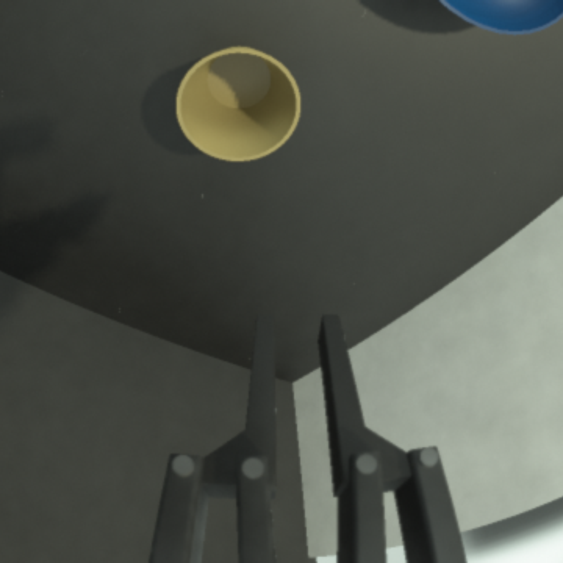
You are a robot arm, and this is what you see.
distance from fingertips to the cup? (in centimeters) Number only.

27.0

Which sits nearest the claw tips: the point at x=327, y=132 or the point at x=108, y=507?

point at x=327, y=132

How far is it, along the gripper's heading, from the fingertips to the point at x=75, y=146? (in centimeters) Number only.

26.5

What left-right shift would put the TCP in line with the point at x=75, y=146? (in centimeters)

20.9 left

